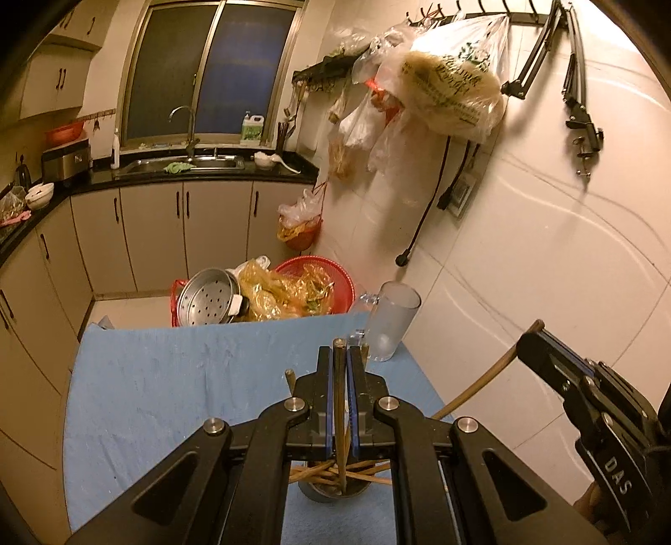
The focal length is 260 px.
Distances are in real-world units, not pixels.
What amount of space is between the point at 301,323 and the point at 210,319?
1.272 ft

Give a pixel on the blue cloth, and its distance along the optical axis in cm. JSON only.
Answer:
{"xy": [176, 377], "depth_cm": 35.5}

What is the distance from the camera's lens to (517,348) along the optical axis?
111mm

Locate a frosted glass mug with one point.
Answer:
(390, 323)

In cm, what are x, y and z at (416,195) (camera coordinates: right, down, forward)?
(20.1, -22.7, 58.5)

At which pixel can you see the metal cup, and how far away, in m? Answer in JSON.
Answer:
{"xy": [336, 491], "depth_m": 0.215}

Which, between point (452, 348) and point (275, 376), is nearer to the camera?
point (275, 376)

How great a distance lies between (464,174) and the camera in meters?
0.490

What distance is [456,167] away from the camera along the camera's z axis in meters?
0.505

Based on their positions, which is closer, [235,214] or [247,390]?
[247,390]

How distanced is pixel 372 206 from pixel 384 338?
0.537 meters

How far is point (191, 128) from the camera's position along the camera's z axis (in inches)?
50.76

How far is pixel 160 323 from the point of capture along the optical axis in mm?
1232

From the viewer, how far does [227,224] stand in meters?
1.275

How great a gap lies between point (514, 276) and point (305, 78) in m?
1.531

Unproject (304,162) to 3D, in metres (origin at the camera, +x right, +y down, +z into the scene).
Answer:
(-0.188, -0.764, 1.431)

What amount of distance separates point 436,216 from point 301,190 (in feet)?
2.955

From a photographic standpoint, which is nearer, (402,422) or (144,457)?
(402,422)

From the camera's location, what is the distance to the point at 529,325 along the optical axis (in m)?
0.387

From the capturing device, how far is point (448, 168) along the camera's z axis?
0.526 metres
